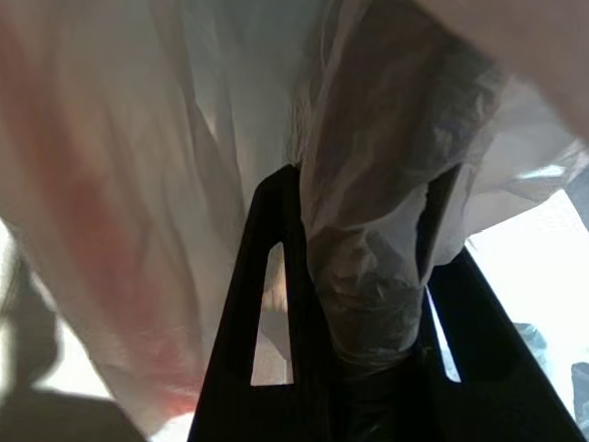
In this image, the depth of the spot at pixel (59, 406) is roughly 19.0in.
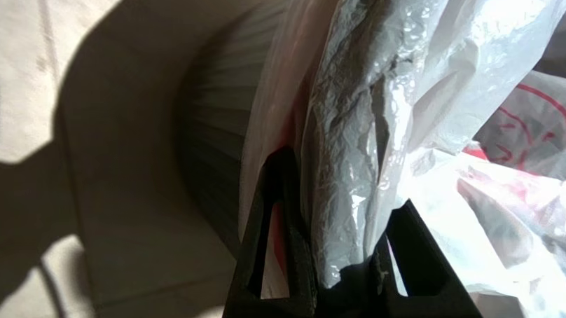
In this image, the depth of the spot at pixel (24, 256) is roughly 14.0in.
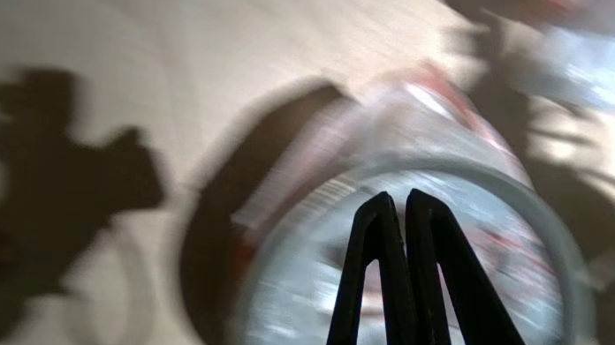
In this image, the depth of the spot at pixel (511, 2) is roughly 26.9in.
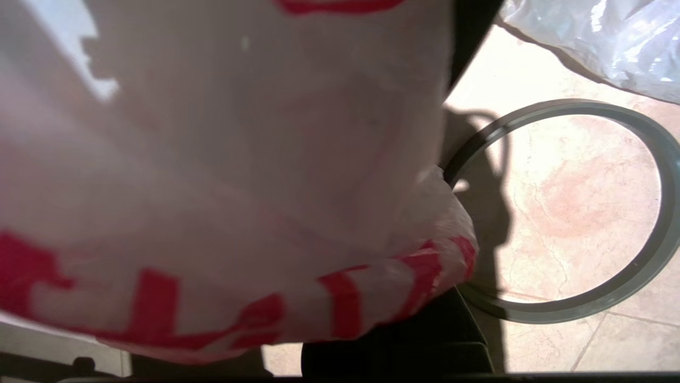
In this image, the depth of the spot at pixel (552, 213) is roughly 14.4in.
